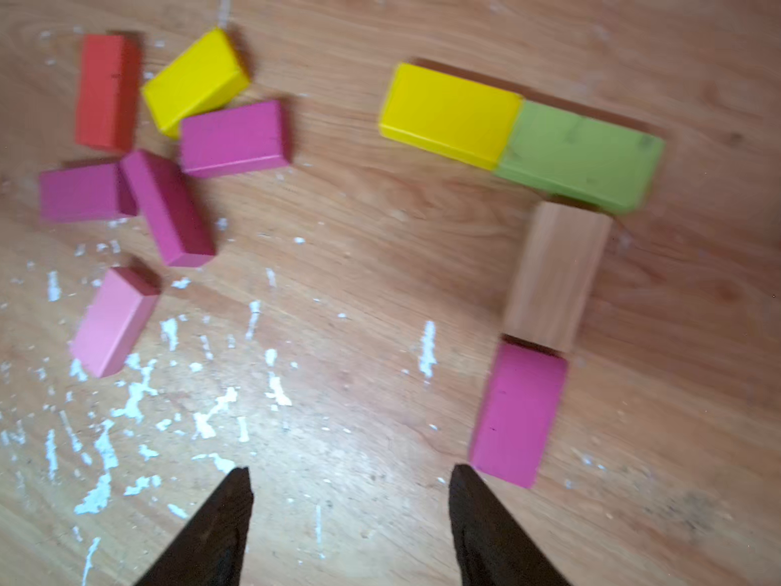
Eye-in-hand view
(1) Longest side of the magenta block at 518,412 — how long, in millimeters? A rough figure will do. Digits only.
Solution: 61
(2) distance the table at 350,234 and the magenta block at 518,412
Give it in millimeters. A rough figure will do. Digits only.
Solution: 120
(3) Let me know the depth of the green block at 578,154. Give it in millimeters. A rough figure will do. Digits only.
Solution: 151
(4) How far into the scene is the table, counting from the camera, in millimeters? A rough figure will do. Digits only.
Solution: 190
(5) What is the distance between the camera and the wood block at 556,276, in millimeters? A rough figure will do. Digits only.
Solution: 157
